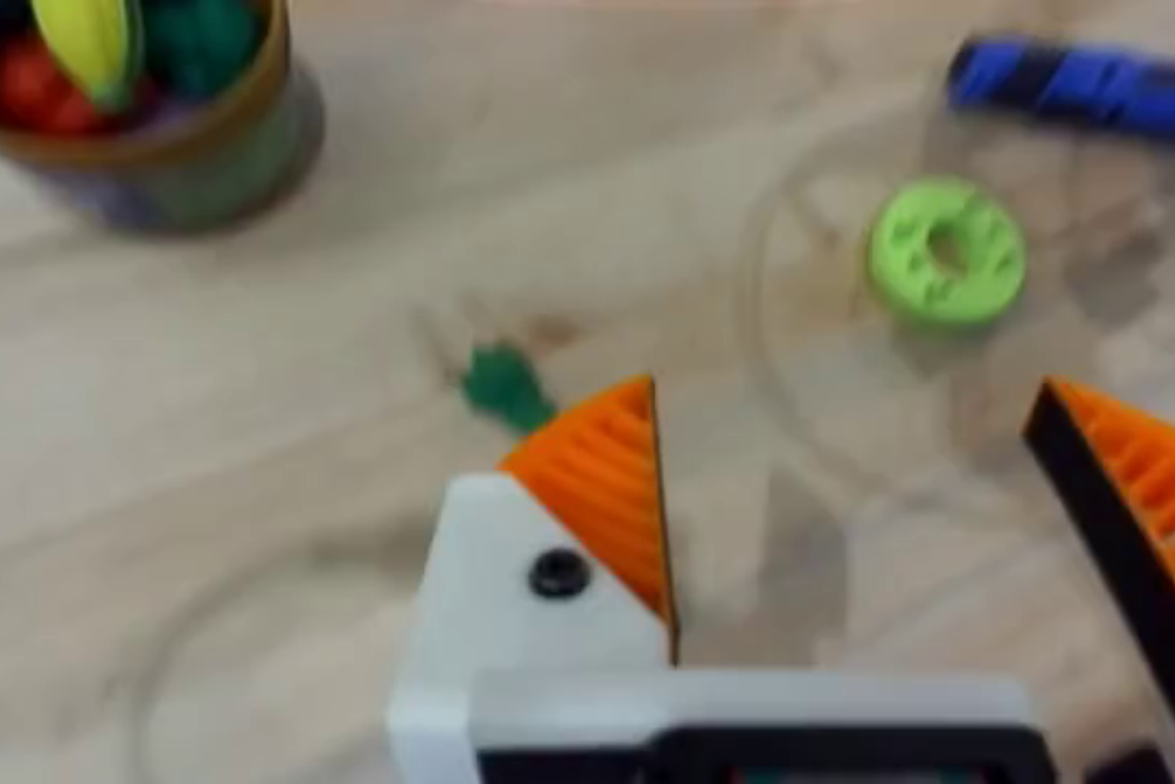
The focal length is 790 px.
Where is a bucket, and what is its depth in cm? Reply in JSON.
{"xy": [168, 131], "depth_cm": 30.6}
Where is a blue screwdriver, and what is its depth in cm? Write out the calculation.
Pixel: (1104, 88)
Edge pixels: (1099, 131), (1112, 48)
Apparent size = sqrt((1112 - 1099)**2 + (131 - 48)**2) = 84 px
Actual size ~ 5.5 cm
Distance = focal length * actual size / apparent size = 790 * 5.5 / 84 = 51.7 cm
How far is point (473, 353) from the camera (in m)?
0.405
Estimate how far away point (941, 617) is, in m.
0.420
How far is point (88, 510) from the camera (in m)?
0.353
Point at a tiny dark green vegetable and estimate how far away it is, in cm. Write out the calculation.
Pixel: (505, 390)
Edge pixels: (475, 406), (533, 371)
Apparent size = sqrt((533 - 475)**2 + (406 - 371)**2) = 68 px
Actual size ~ 3.3 cm
Distance = focal length * actual size / apparent size = 790 * 3.3 / 68 = 38.3 cm
